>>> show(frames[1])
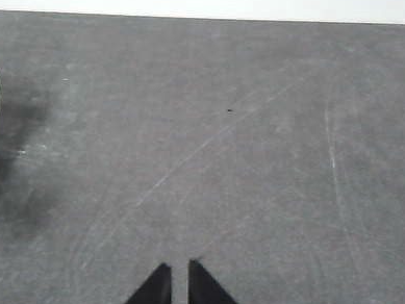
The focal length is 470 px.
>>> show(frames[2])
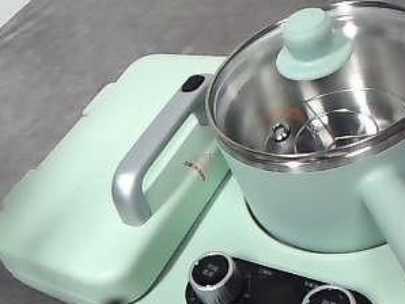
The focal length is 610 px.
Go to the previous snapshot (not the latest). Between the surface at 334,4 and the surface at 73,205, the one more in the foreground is the surface at 73,205.
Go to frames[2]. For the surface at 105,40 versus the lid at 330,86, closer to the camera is the lid at 330,86.
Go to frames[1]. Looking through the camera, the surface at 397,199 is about 13.9 inches away.
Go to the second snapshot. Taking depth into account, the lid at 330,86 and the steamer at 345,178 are 2.7 inches apart.
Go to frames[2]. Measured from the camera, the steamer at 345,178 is 14.1 inches away.
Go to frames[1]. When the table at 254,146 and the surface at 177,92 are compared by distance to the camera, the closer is the table at 254,146.
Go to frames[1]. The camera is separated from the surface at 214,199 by 13.2 inches.
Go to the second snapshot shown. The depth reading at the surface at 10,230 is 19.7 inches.
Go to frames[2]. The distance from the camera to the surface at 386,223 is 13.4 inches.
